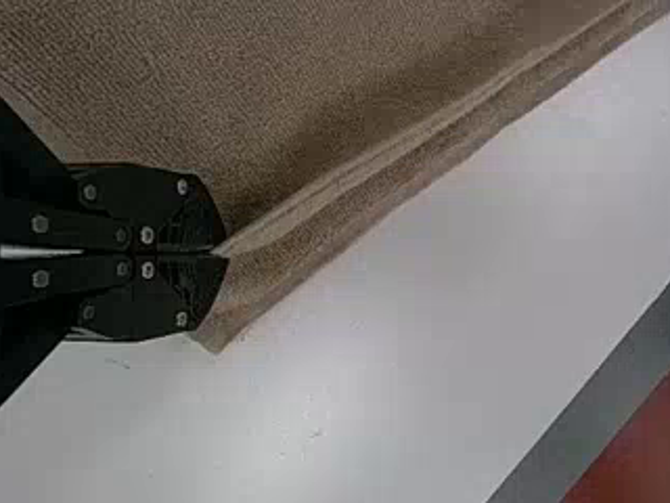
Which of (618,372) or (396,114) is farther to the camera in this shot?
(618,372)

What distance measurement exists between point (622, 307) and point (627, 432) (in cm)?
183.0

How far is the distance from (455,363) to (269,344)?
4.80 inches

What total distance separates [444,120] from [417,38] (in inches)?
1.76

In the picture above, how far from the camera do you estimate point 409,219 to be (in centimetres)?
24.9

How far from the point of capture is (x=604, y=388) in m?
1.590

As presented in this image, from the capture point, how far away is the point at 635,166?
0.959 ft

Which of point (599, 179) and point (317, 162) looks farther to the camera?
point (599, 179)

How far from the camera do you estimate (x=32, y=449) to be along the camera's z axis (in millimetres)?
220

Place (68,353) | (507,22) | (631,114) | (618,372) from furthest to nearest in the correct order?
(618,372) > (631,114) > (507,22) > (68,353)

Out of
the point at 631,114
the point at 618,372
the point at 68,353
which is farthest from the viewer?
the point at 618,372

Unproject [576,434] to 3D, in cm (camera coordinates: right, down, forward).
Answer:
(90.3, 68.6, 161.1)

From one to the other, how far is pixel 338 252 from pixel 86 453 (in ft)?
0.504

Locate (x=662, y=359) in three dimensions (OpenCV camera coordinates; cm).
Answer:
(129.3, 42.7, 166.6)

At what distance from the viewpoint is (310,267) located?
235 mm

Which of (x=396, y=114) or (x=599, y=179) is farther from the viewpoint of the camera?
(x=599, y=179)

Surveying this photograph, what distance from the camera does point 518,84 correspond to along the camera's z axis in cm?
23.9

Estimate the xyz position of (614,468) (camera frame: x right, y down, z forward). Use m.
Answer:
(1.149, 0.894, 1.755)

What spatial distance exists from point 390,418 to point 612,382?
1.701 meters

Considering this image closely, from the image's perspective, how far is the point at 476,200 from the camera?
25.9cm

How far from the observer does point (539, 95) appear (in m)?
0.249

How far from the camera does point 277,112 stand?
21.5 cm

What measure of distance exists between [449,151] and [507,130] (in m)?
0.043
